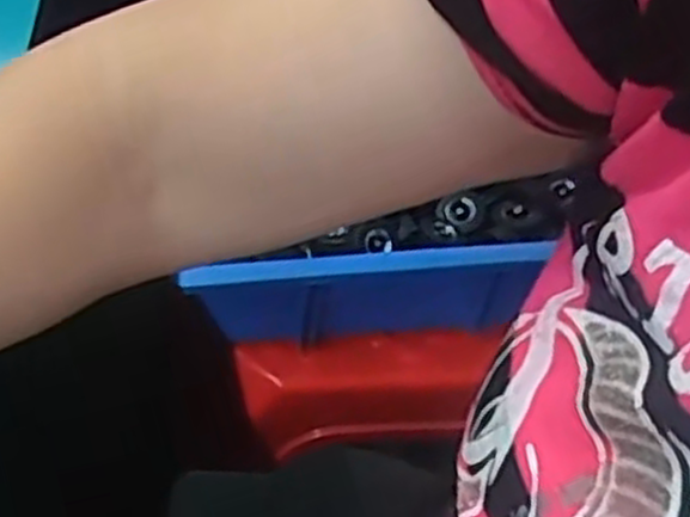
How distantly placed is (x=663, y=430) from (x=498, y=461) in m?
0.067

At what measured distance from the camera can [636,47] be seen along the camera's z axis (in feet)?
0.770

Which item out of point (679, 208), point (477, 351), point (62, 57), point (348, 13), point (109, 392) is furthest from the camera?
point (477, 351)

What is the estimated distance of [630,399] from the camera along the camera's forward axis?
0.752 feet

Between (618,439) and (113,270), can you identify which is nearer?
(618,439)

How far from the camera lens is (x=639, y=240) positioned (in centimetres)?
24.1

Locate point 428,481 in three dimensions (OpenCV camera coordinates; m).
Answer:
(0.045, 0.125, 0.526)

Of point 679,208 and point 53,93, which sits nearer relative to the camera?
point 679,208

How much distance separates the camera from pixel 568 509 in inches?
9.81

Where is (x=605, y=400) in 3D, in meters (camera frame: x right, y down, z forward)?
(0.062, 0.035, 0.236)

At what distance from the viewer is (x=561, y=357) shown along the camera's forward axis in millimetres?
267

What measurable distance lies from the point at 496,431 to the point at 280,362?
1.344 ft

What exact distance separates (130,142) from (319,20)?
0.067 m

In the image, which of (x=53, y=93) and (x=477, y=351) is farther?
(x=477, y=351)

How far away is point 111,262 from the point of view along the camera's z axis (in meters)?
0.302

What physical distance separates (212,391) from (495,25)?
0.478 m

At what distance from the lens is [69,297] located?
12.11 inches

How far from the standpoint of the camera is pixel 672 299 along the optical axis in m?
0.231

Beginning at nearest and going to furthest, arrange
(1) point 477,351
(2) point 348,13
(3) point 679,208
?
(3) point 679,208 < (2) point 348,13 < (1) point 477,351

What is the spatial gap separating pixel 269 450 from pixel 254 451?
0.013 metres

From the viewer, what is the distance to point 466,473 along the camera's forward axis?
298 millimetres

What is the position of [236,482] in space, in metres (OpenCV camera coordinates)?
(-0.063, 0.130, 0.531)

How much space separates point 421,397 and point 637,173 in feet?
1.541
